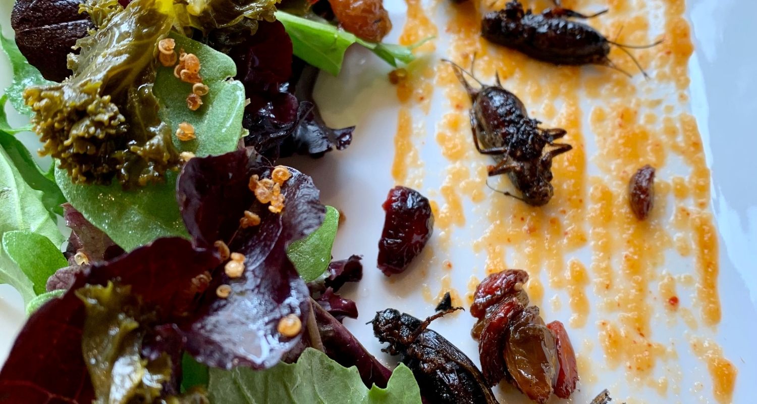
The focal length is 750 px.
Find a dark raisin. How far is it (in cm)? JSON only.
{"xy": [403, 229], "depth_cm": 12.2}
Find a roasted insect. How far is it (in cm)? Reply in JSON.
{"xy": [513, 139], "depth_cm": 12.7}
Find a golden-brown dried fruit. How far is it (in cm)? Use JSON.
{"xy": [642, 192], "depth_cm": 12.5}
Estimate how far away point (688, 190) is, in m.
0.127
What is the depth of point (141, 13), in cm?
9.9
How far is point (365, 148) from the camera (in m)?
0.135
